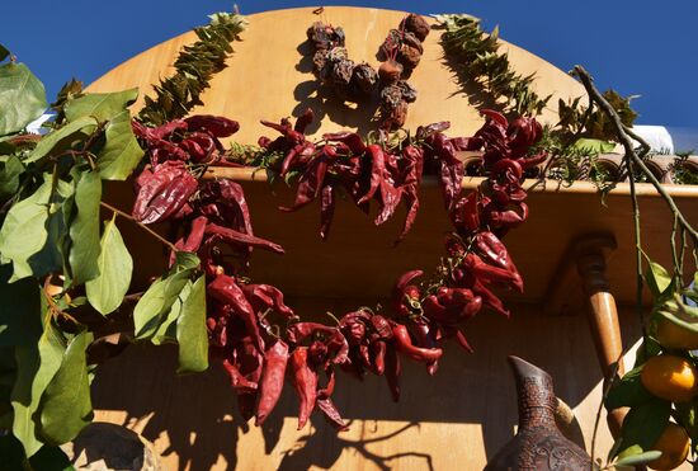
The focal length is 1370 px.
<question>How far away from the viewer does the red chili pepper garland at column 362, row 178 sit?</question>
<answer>1.894m</answer>
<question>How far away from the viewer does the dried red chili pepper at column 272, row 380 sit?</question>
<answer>1.751m</answer>
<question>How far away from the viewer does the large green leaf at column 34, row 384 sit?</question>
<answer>1.486m</answer>
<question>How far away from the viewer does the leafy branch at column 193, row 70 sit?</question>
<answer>2.332m</answer>
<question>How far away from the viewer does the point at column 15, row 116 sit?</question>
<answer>1.633m</answer>
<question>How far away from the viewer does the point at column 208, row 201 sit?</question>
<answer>1.865m</answer>
